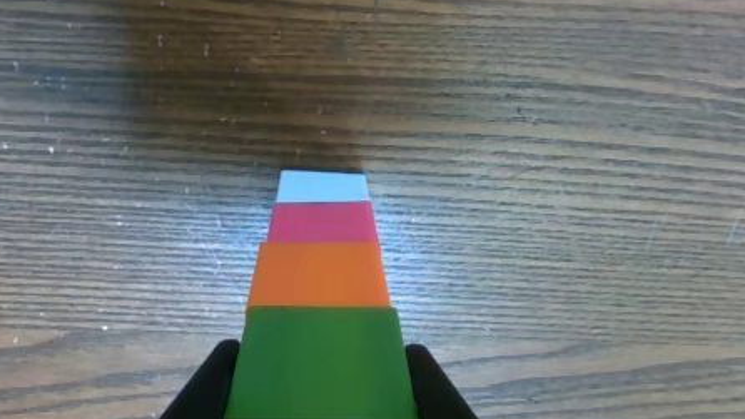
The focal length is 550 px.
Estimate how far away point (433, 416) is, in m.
0.071
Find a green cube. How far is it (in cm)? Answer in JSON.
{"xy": [323, 409], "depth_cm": 7.4}
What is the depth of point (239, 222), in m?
0.174
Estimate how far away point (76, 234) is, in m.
0.176
